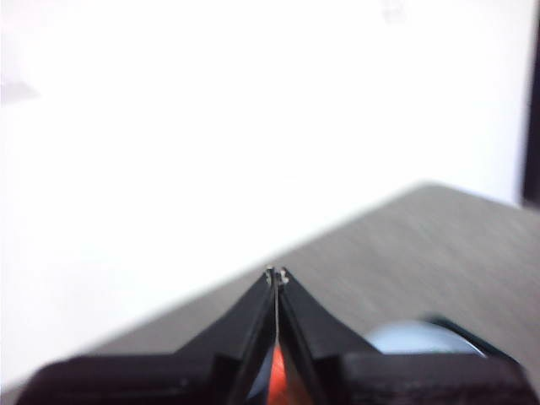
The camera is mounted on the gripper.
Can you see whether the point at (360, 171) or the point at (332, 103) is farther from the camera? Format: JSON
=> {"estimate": "point at (360, 171)"}
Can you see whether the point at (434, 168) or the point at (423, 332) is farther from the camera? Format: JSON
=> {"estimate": "point at (434, 168)"}
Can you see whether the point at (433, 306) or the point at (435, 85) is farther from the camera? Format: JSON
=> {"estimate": "point at (435, 85)"}
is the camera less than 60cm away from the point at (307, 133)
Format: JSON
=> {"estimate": false}
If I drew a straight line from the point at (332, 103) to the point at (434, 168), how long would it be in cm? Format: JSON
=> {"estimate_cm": 50}
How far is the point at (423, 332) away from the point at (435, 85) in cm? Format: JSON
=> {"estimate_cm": 72}
